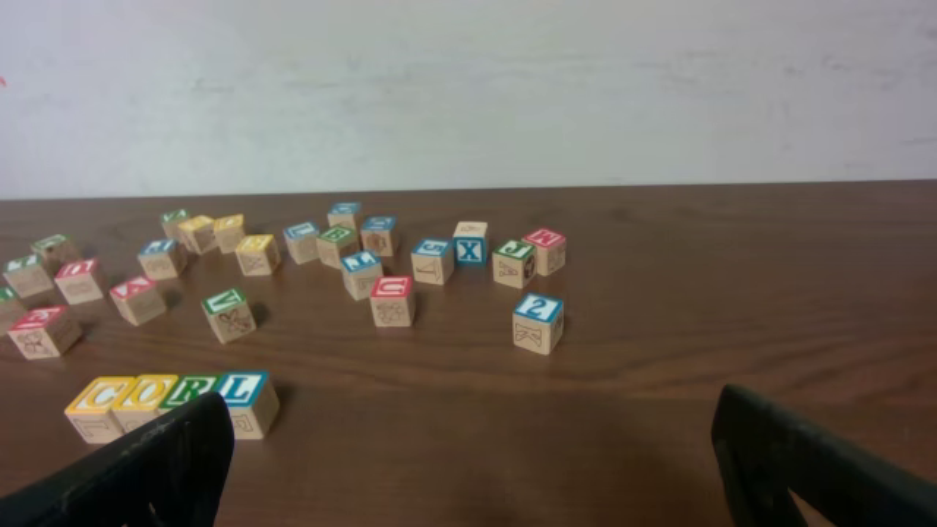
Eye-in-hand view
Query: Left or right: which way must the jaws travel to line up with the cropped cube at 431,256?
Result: left
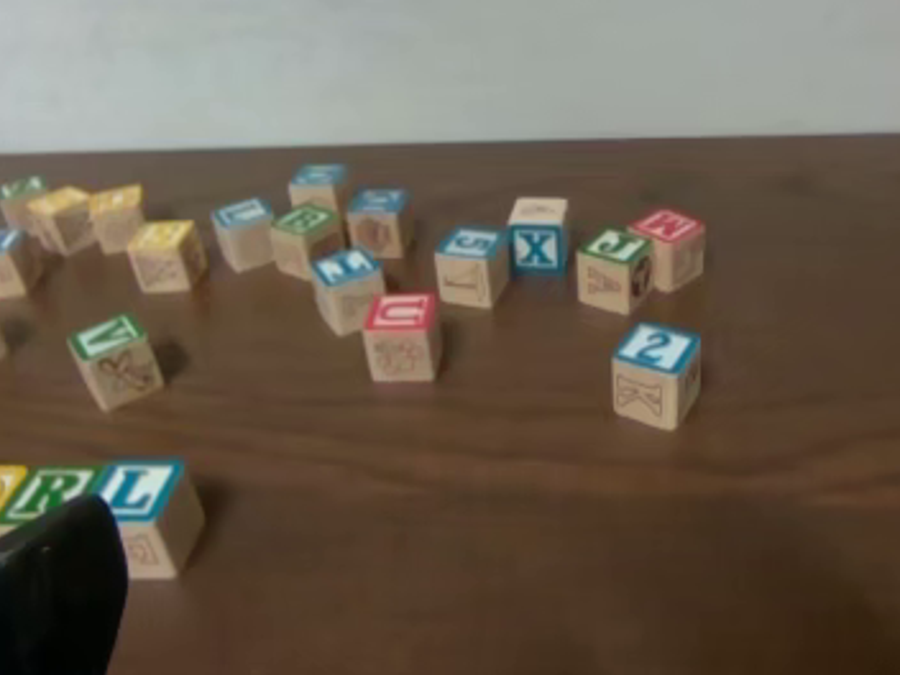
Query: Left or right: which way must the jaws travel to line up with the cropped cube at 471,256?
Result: left
